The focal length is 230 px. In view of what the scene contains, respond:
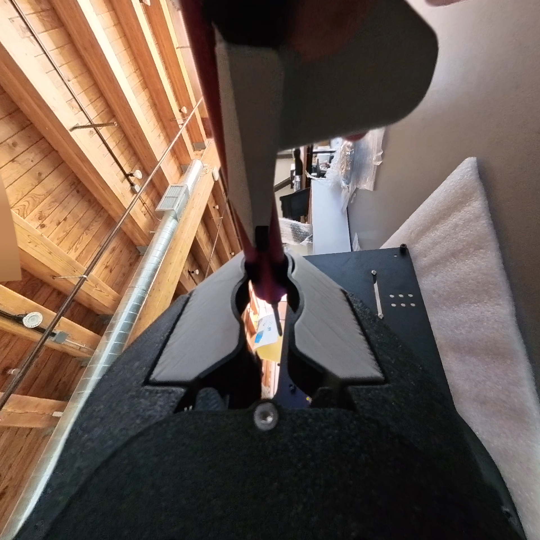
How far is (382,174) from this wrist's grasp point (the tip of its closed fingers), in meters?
0.274

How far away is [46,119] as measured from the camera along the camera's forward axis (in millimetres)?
2200

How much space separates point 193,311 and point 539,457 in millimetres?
184

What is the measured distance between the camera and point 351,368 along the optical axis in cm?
6.6

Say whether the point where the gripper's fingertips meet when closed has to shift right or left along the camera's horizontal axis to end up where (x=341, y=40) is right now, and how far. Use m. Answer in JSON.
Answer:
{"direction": "right", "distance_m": 0.017}

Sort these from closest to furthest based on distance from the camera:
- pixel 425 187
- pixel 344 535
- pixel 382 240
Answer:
pixel 344 535, pixel 425 187, pixel 382 240

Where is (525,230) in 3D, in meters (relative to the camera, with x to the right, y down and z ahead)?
(0.140, -0.022, 0.124)

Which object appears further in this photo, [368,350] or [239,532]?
[368,350]

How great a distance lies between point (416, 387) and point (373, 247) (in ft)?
1.117

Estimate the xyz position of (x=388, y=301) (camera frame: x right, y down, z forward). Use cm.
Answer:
(11.4, 3.0, 21.8)

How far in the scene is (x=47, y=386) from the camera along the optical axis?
2.402 meters

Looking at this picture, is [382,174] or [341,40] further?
[382,174]

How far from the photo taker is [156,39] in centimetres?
413.9

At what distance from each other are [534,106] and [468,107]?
5.6 cm

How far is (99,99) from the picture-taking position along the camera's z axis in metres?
3.017

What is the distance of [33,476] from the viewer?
1846mm

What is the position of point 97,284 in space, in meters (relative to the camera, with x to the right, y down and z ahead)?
(-2.013, 0.169, 2.648)

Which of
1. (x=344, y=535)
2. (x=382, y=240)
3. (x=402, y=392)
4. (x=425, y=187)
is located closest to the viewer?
(x=344, y=535)

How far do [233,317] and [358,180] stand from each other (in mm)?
456

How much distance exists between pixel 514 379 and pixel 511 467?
0.162 ft

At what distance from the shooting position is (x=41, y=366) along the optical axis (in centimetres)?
234.6

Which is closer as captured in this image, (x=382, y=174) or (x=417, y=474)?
(x=417, y=474)

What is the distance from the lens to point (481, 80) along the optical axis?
0.154 m

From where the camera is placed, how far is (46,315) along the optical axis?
82.39 inches

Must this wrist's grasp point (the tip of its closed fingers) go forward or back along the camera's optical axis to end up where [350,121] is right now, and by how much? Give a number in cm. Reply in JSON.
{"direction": "back", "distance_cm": 8.7}

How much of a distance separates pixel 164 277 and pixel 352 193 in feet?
11.377

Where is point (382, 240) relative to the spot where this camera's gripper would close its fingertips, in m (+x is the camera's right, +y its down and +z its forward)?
(0.163, -0.028, 0.177)
